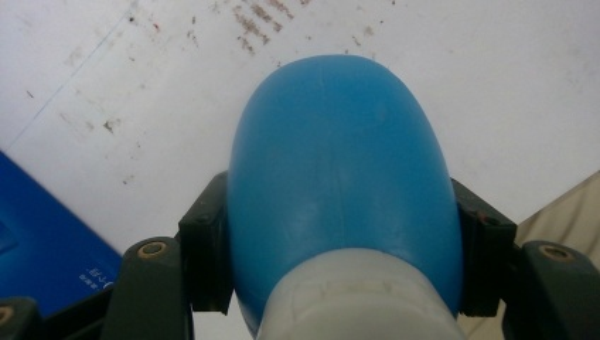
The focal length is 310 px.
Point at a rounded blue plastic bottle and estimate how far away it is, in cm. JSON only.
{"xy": [338, 186], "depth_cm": 7.5}
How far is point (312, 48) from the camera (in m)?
0.216
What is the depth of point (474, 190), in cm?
24.2
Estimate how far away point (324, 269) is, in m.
0.060
